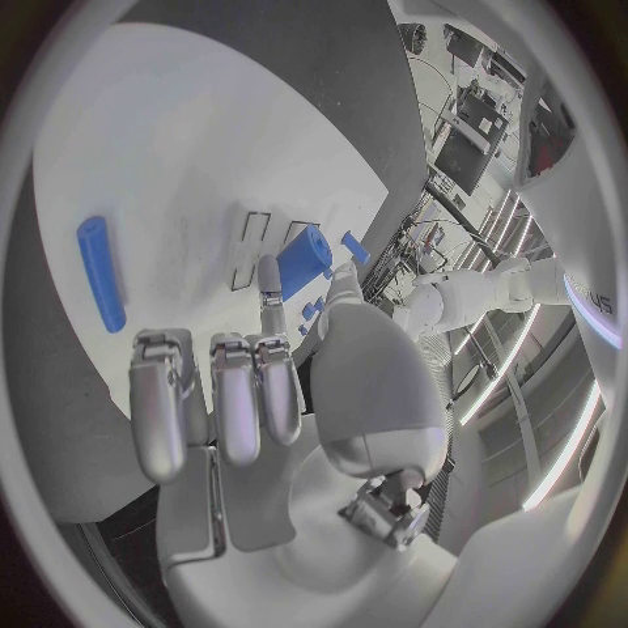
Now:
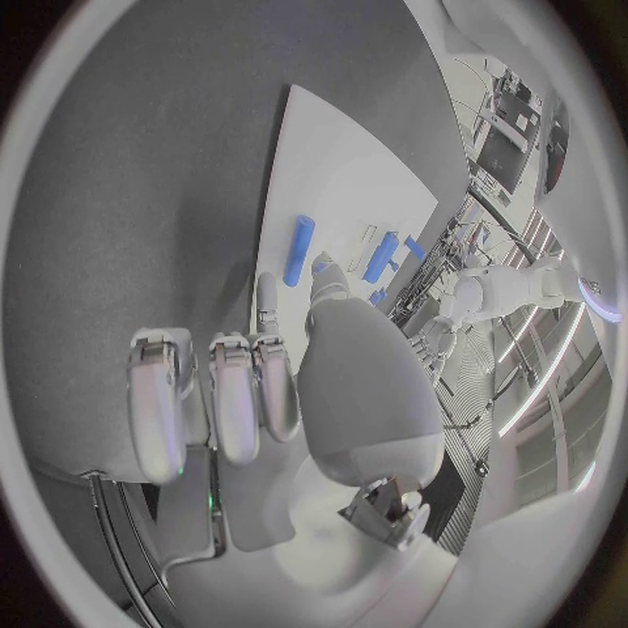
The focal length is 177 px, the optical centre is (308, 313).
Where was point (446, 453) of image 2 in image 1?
hidden
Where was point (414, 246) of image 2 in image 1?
[357, 248]
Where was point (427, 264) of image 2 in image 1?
[379, 266]
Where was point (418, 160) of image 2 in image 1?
[353, 123]
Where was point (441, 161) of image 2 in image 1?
[392, 138]
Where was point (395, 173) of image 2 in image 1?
[310, 134]
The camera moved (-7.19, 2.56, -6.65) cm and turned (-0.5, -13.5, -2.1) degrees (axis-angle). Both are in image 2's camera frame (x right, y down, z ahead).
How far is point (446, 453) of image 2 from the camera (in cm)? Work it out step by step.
In image 1: hidden, so can't triangulate
Depth by eye ≈ 97.0 cm
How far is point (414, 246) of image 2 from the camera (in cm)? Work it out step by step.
In image 1: (357, 248)
Lens distortion: too large to triangulate
Depth by eye ≈ 27.3 cm
